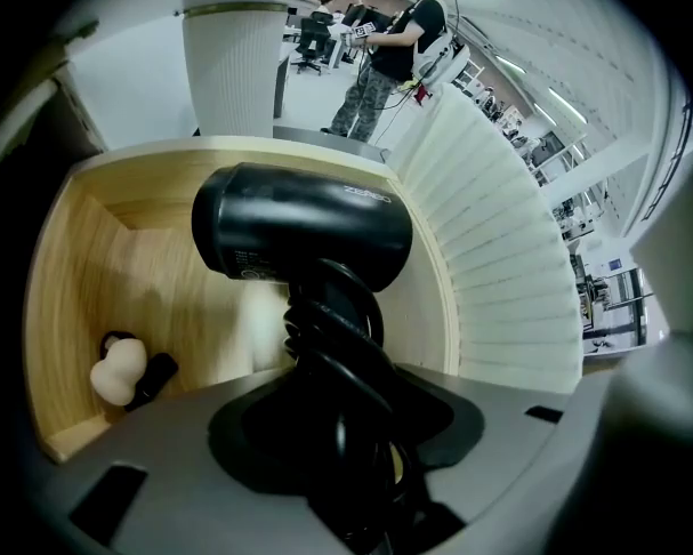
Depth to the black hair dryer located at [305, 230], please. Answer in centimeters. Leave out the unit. 7.8
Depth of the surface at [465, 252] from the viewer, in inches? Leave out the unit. 3.8
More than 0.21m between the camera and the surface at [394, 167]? no
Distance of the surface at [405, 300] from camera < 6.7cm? no
